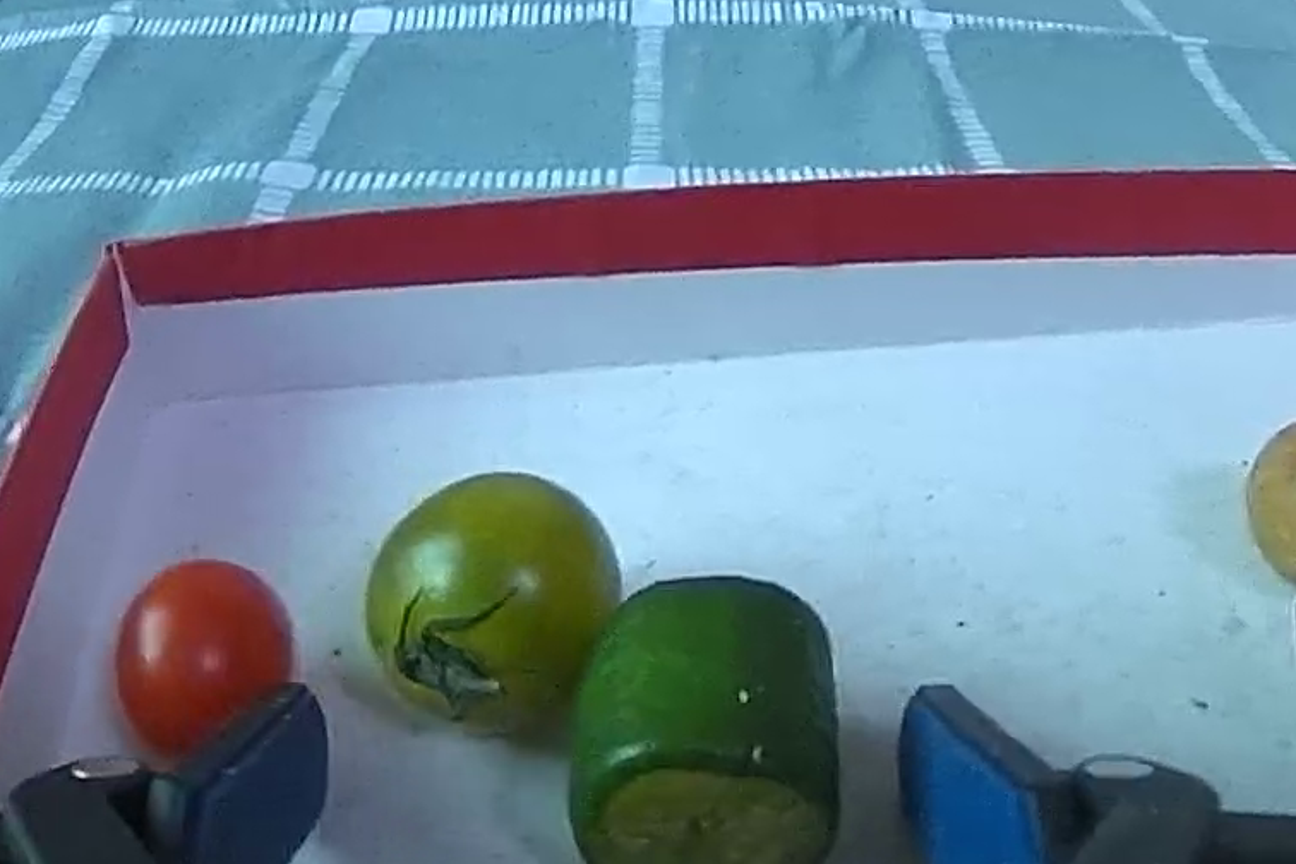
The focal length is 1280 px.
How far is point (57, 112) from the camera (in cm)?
35.9
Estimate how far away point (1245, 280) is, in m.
0.250
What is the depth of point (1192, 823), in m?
0.087
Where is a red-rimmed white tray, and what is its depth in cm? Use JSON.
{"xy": [974, 414], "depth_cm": 23.2}
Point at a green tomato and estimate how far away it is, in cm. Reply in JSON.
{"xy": [487, 607], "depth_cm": 16.0}
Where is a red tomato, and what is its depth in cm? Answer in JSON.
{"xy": [203, 645], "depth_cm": 15.6}
